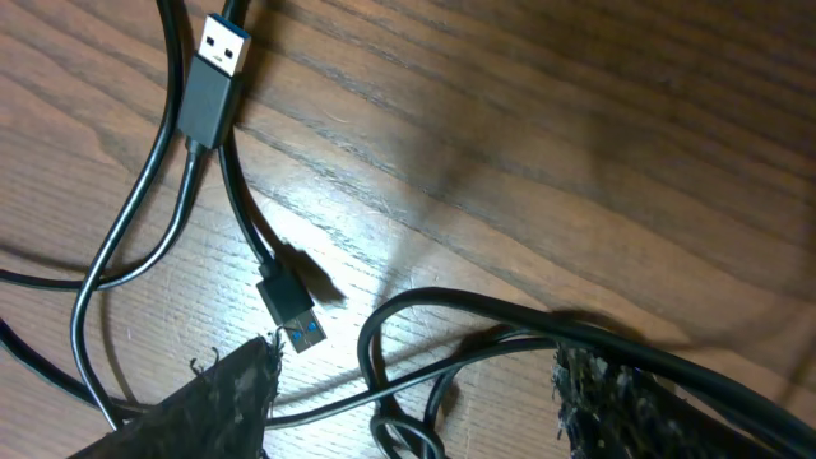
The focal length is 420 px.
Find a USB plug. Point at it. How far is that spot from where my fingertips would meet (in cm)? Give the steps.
Where the fingertips would meet: pixel (403, 379), depth ≈ 9.5 cm
USB plug: pixel (213, 87), depth ≈ 12.3 cm
Forward = object depth − fingertip depth = 12.3 − 9.5 = 2.8 cm
Right of the fingertips ≈ -5.7 cm
Down from the fingertips ≈ -7.7 cm
Total distance = √(forward² + right² + down²) = √(2.8² + (-5.7)² + (-7.7)²) = 10.0 cm
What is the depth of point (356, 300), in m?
0.159
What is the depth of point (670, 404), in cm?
6.5
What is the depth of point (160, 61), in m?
0.139
